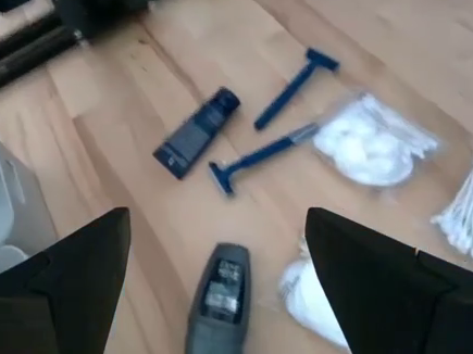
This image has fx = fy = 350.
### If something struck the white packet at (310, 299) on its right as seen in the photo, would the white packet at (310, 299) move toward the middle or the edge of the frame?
the middle

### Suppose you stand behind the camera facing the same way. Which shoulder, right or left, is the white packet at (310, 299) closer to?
right

